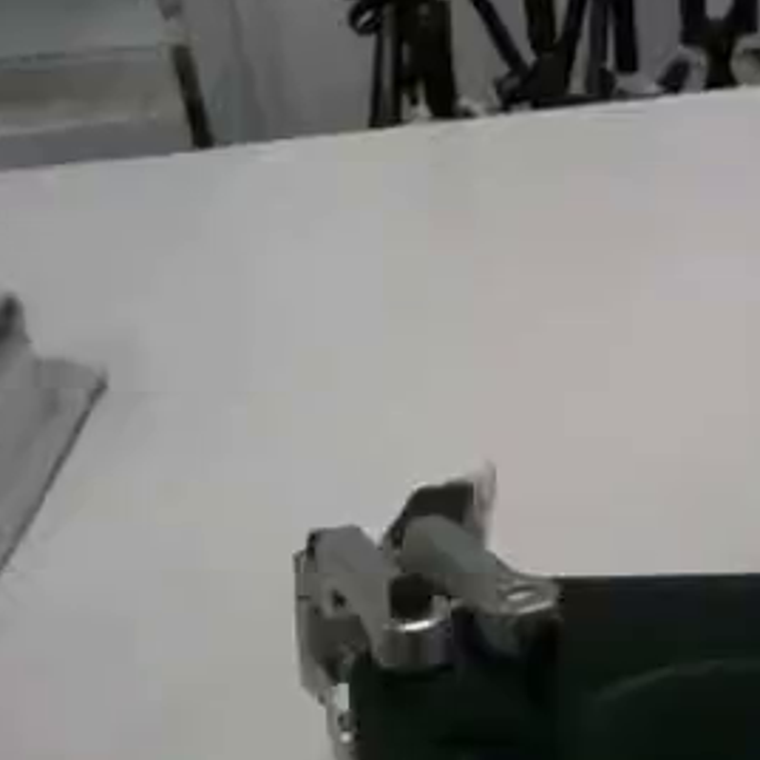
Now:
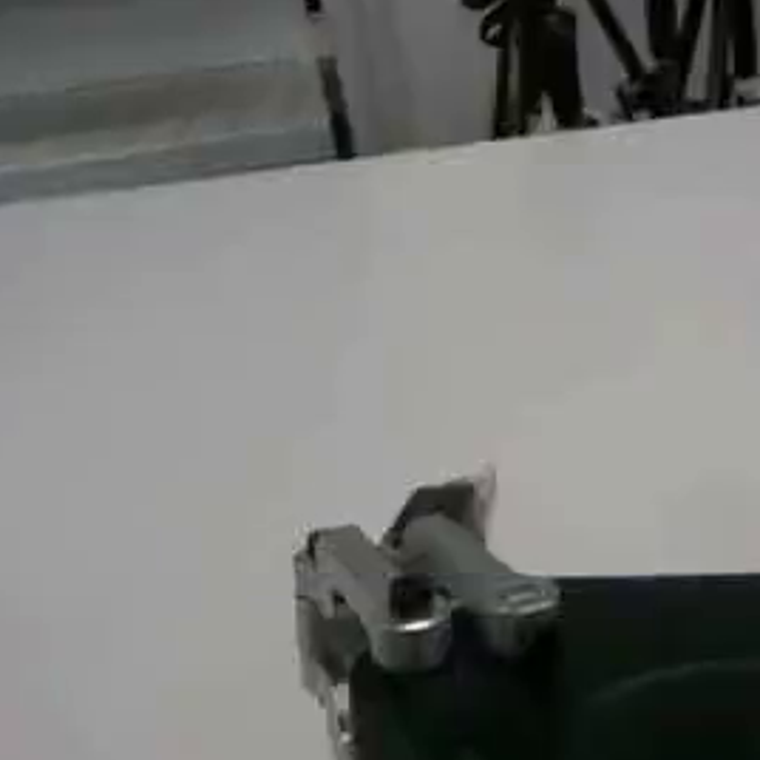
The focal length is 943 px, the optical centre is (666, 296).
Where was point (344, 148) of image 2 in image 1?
[202, 139]
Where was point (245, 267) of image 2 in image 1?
[66, 262]
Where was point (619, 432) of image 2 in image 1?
[430, 429]
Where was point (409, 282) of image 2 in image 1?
[239, 277]
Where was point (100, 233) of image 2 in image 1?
out of view
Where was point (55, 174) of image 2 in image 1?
out of view
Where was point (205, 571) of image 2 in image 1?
out of view
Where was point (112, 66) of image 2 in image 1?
out of view
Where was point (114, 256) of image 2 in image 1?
out of view
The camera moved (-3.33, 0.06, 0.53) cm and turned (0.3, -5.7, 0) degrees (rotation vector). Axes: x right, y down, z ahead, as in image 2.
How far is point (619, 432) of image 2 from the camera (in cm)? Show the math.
Match in image 1: (430, 429)
Lens distortion: small
Corrected for the turn = (430, 429) rotated by (-0.3, 5.7, 0) degrees = (527, 431)
Parallax in x = 527 - 619 = -92 px
Pixels from centre = 527 - 666 = -139 px
Depth = (focal length * move right - pixels from centre * move ahead) / parallax = (943 * (-3.33) - (-139) * 0.53) / (-92) = (-3140.19 - (-73.67)) / (-92) = -3066.52 / (-92) = 33.3 cm
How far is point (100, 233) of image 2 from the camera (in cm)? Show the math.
Match in image 1: out of view, so can't triangulate
Depth ~ 57.8 cm
